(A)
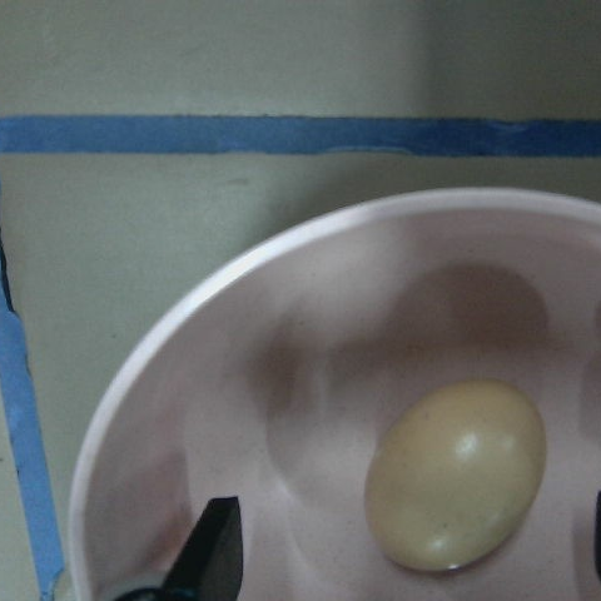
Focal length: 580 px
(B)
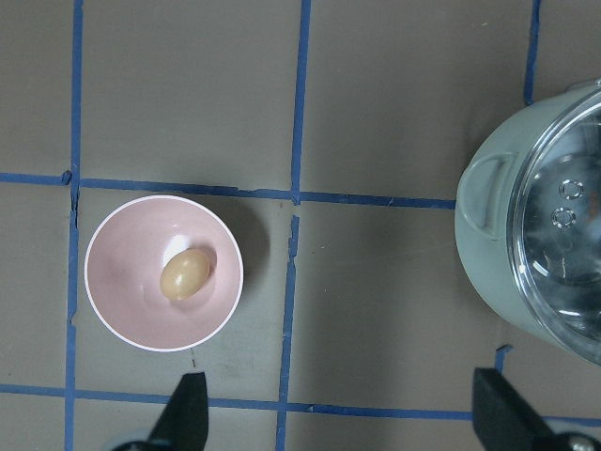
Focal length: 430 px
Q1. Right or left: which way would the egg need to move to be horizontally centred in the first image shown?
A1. left

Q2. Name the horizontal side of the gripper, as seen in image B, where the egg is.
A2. left

